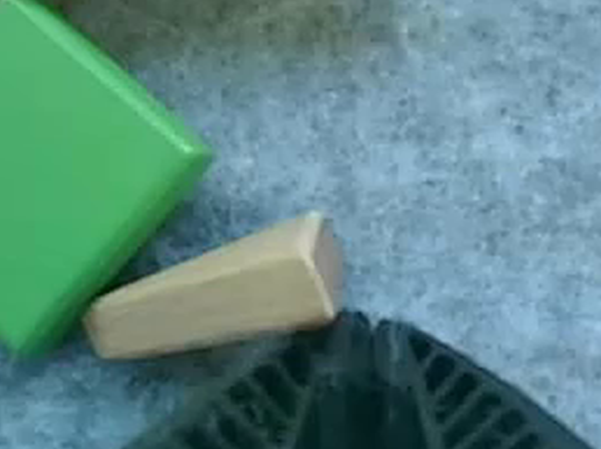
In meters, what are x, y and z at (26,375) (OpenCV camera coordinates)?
(-0.035, 0.020, 0.146)

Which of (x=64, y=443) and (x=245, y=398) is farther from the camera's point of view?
(x=64, y=443)

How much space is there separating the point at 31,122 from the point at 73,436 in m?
0.041

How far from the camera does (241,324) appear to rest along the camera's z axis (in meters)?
0.122

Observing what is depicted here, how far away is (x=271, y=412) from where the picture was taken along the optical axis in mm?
109

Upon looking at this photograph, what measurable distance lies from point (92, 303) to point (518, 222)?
5.6 centimetres

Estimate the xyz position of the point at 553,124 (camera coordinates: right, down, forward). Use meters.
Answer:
(0.033, -0.013, 0.133)

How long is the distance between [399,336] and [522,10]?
1.84 inches

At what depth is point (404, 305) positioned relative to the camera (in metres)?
0.136

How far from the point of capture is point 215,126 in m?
0.142

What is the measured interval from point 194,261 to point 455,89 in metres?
0.040

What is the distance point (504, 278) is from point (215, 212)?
39 mm

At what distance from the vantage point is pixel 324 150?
13.9cm

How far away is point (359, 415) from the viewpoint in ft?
0.376

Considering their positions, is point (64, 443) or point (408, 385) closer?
point (408, 385)

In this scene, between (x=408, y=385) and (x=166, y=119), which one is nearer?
(x=408, y=385)

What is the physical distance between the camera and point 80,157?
13.5 centimetres

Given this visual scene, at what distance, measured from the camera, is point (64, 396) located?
14.4 centimetres

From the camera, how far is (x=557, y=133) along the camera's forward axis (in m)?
0.133

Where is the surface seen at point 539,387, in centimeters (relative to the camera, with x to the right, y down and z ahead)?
(3.0, 2.1, 13.2)
